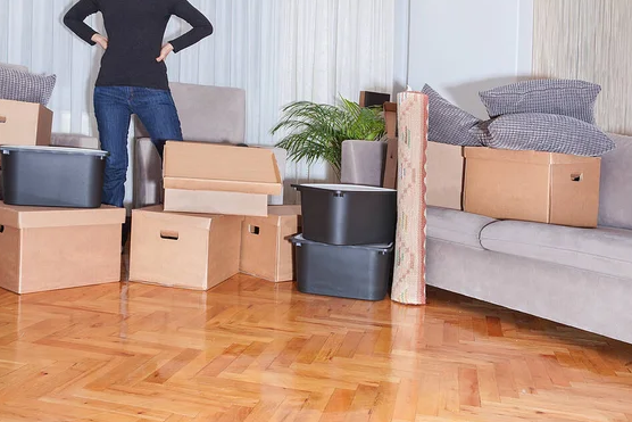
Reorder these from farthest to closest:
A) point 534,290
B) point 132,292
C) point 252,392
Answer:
point 132,292 > point 534,290 > point 252,392

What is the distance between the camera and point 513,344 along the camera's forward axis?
247cm

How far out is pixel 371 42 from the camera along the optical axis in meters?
5.80

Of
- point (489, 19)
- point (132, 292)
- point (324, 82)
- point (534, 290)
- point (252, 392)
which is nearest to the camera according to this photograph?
point (252, 392)

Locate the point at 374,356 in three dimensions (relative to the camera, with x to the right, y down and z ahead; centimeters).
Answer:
(17, 42, 224)

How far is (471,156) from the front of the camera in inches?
116

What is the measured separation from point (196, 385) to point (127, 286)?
130cm

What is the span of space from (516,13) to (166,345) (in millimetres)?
3105

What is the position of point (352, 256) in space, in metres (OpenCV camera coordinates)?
(0.15, 0.18, 3.05)

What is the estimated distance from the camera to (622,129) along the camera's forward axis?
5548 millimetres

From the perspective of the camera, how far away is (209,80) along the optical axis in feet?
17.2

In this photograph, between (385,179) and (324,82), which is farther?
(324,82)

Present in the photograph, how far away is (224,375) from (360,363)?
400mm

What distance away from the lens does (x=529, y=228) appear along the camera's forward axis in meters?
2.52

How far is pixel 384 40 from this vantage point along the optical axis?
5.85m

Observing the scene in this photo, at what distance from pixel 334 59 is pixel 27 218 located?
331 cm

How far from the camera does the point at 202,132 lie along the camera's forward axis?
14.8 feet

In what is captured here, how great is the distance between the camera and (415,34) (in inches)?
204

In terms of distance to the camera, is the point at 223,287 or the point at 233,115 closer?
the point at 223,287

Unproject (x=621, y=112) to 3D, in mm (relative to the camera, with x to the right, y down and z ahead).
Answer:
(2174, -704, 5537)

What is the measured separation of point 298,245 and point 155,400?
1399 mm

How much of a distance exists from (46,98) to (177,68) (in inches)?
58.7

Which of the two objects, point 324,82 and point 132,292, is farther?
point 324,82
